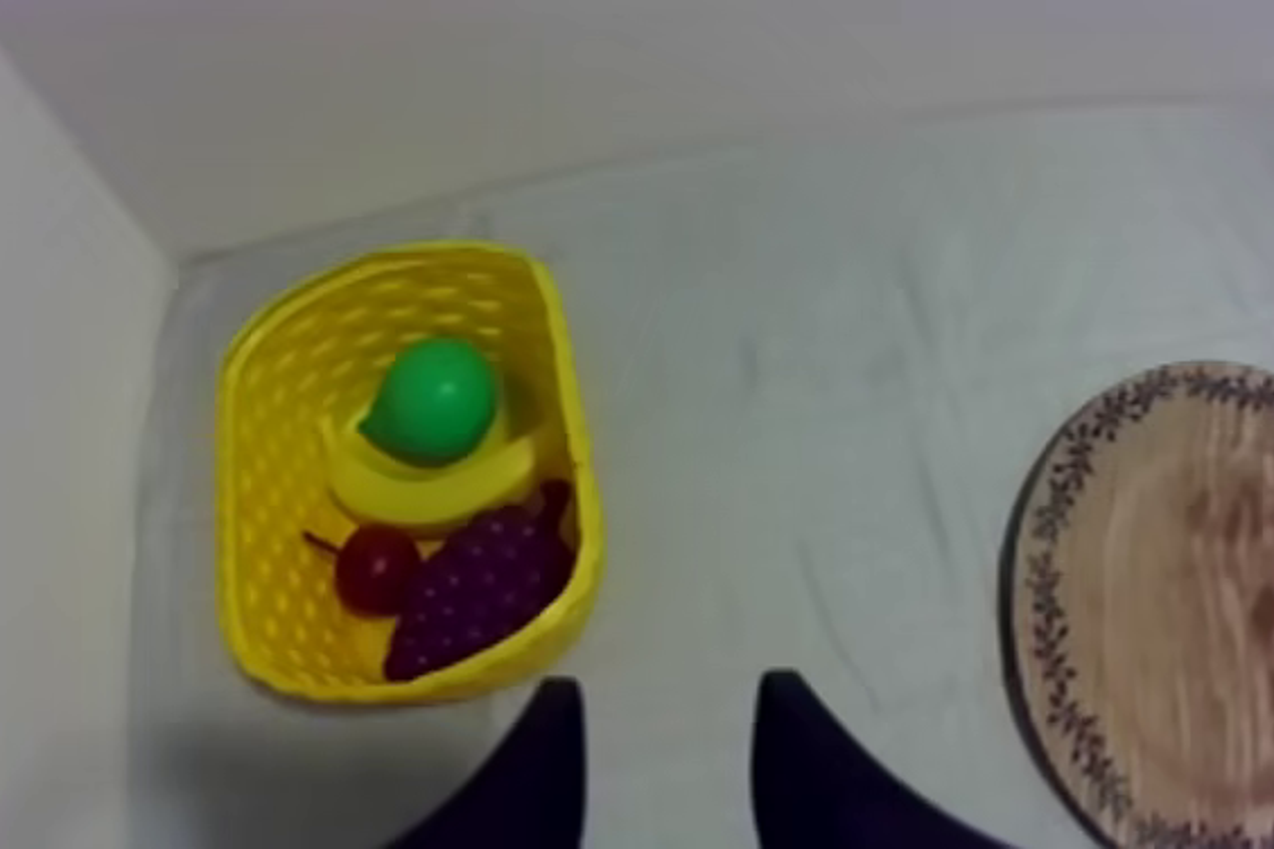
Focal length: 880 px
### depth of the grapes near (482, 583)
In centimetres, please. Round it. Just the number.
43

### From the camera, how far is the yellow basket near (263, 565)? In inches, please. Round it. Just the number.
16

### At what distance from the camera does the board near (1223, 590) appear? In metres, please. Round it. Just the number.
0.42

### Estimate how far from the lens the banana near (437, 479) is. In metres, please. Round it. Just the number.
0.46

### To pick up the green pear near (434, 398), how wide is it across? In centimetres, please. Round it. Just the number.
7

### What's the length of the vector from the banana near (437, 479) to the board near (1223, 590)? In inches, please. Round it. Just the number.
18

